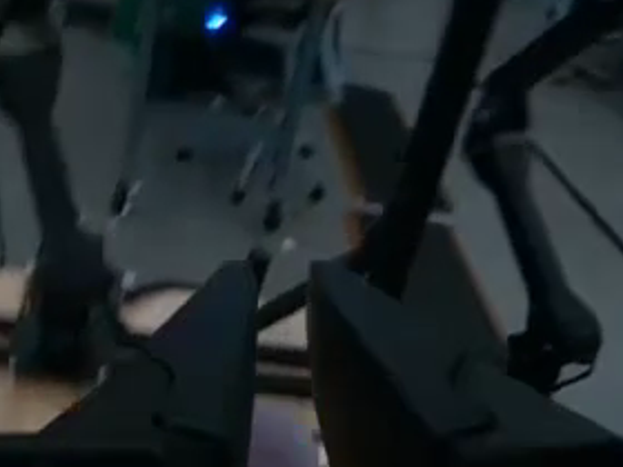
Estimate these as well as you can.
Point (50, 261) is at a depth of 80.7cm.
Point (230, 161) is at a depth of 301.0cm.
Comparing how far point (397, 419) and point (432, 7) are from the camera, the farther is point (432, 7).
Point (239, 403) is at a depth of 7.0cm.
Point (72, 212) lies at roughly 81.5cm from the camera.
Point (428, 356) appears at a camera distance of 7.6cm.
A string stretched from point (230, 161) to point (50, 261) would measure 222.9cm.
